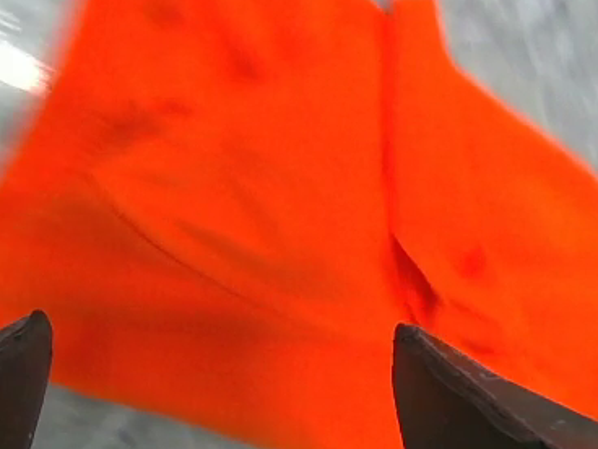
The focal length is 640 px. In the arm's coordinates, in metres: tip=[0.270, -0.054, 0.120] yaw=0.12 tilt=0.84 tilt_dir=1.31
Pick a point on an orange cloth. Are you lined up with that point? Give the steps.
Orange cloth: pixel (259, 174)
Where the gripper would land if lowered vertically: (132, 279)
Gap right in the picture ≈ 0.048 m
Gap up in the picture ≈ 0.039 m
Picture right, in the arm's axes = (cos(yaw), sin(yaw)) = (cos(0.12), sin(0.12)) = (0.993, 0.120)
Picture up, in the arm's axes = (-sin(yaw), cos(yaw)) = (-0.120, 0.993)
Move = gap right · picture right + gap up · picture up = 0.048 · (0.993, 0.120) + 0.039 · (-0.120, 0.993) = (0.043, 0.044) m
Goal = tip + move = (0.270, -0.054) + (0.043, 0.044) = (0.313, -0.010) m
Length of the move = √(0.043² + 0.044²) = 0.062 m
Lined up (within 0.02 m)? 0.062 ≥ 0.02, so no
